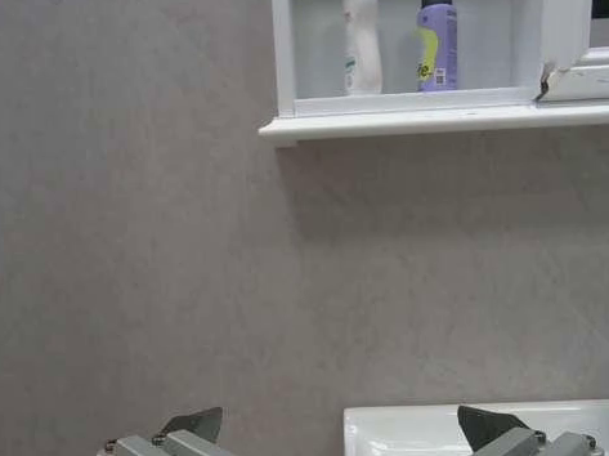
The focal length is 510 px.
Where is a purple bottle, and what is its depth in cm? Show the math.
Location: (437, 17)
Opposite edges: (422, 38), (456, 38)
Span in the image = 456 − 422 = 34 px
True span ≈ 3.7 cm
Distance = focal length × true span ÷ span in the image = 510 × 3.7 ÷ 34 = 55.5 cm
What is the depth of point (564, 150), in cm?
64.3
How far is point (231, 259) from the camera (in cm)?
69.8
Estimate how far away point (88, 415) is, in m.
0.76
